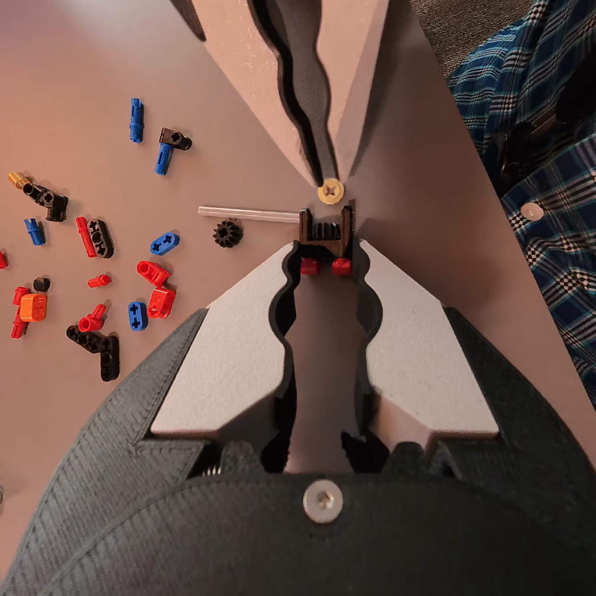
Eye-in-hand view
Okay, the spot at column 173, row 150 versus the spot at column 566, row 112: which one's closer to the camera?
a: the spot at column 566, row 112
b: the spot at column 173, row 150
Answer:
a
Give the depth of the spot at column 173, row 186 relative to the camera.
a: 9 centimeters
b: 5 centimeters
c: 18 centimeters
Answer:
c
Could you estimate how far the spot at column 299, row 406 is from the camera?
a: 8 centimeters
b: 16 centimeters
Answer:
b
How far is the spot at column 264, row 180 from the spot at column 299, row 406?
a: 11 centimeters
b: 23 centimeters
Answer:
a
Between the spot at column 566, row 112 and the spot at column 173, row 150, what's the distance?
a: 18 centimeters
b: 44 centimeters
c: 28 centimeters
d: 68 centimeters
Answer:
a
